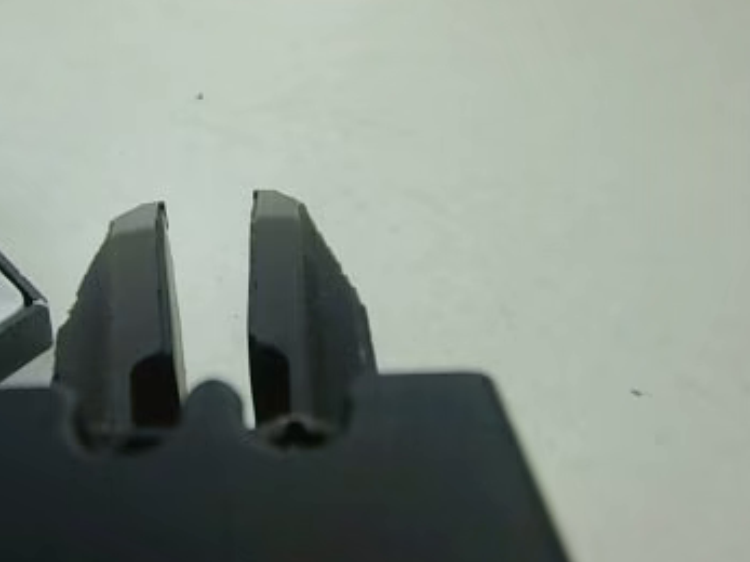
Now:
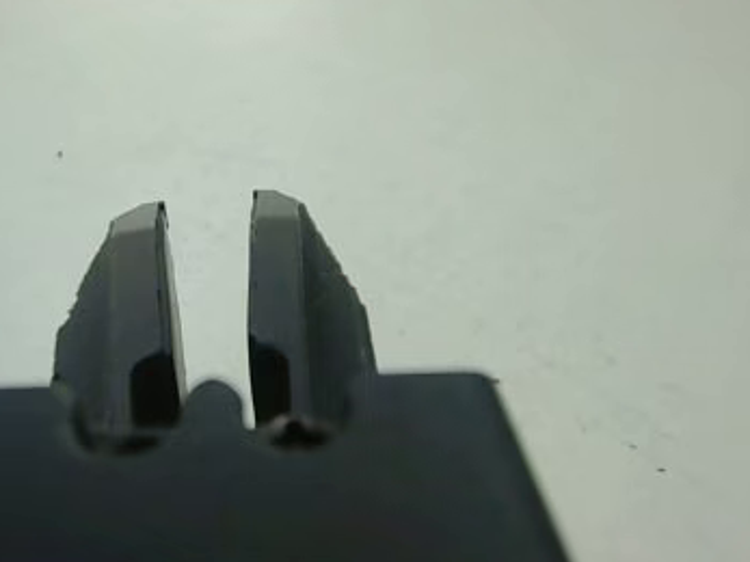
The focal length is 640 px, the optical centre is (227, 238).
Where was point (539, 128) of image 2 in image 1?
[684, 136]
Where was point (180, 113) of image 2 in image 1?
[319, 68]
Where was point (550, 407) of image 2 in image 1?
[693, 425]
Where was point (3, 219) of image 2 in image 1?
[149, 153]
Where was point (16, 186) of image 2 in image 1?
[160, 122]
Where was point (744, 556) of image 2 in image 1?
out of view
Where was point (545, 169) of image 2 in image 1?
[690, 180]
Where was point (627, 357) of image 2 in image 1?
out of view
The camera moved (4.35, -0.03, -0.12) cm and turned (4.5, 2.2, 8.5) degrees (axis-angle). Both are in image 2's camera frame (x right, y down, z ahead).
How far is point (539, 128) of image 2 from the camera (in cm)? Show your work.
Match in image 1: (684, 136)
Lens distortion: small
With the camera's turn undone = (684, 136) rotated by (-4.5, -2.2, -8.5) degrees = (627, 127)
Shift in x = 627 - 539 = 88 px
Pixels from centre = 627 - 227 = 400 px
Depth = (focal length * move right - pixels from centre * move ahead) / shift = (640 * 4.35 - 400 * (-0.12)) / 88 = (2784 - (-48)) / 88 = 2832 / 88 = 32.2 cm
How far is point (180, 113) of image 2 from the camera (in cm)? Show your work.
Match in image 1: (319, 68)
Lens distortion: small
With the camera's turn undone = (319, 68) rotated by (-4.5, -2.2, -8.5) degrees = (271, 112)
Shift in x = 271 - 180 = 91 px
Pixels from centre = 271 - 227 = 44 px
Depth = (focal length * move right - pixels from centre * move ahead) / shift = (640 * 4.35 - 44 * (-0.12)) / 91 = (2784 - (-5.28)) / 91 = 2789.28 / 91 = 30.7 cm
